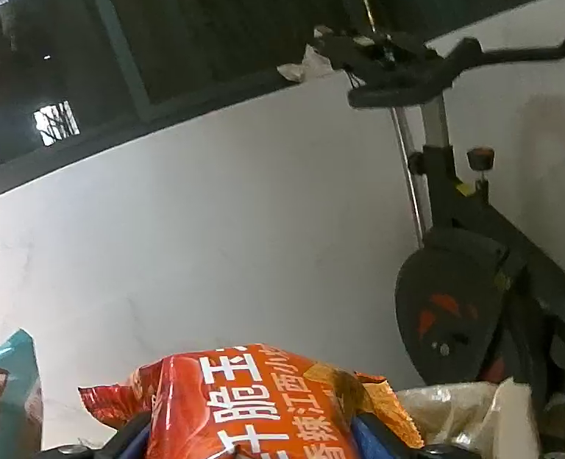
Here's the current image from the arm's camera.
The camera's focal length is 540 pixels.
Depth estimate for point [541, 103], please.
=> approximately 1.12m
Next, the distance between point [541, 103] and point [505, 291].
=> approximately 0.44m
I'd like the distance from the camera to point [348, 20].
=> approximately 1.62m
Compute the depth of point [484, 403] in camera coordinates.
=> approximately 0.24m
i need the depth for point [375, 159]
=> approximately 1.55m
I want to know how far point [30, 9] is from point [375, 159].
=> approximately 1.04m
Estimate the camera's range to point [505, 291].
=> approximately 1.03m
